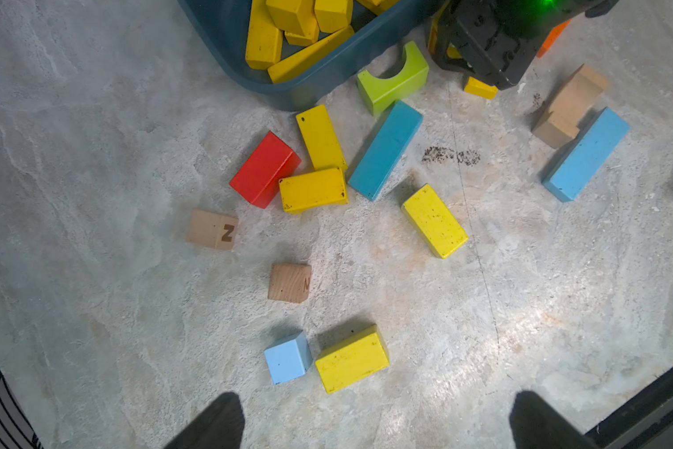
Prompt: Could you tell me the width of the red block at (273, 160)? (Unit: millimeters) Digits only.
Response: 32

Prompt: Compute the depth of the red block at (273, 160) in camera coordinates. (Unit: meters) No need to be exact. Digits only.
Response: 0.27

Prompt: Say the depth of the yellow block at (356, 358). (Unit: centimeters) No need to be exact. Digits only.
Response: 25

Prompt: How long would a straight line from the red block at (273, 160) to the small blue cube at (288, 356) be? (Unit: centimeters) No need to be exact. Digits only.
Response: 16

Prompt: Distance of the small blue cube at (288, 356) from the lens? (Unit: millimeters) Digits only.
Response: 255

